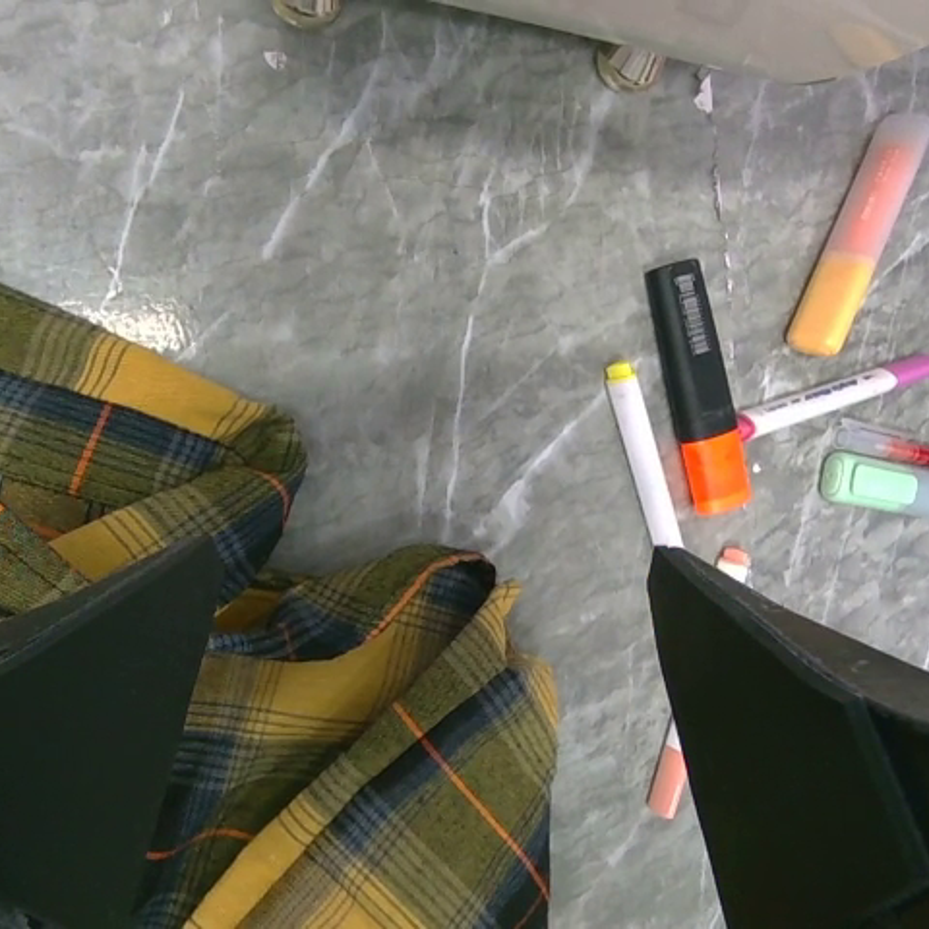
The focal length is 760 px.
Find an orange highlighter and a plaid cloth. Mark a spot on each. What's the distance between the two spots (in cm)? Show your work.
Orange highlighter: pixel (840, 281), depth ≈ 32.8 cm
Plaid cloth: pixel (362, 769), depth ≈ 23.6 cm
Gap across the image ≈ 26.4 cm
Depth gap = 32.8 − 23.6 = 9.2 cm
Distance = √(gap across the image² + depth gap²) = √(26.4² + 9.2²) = 28.0 cm
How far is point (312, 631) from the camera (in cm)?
23.9
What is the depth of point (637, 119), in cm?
30.6
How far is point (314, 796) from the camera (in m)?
0.233
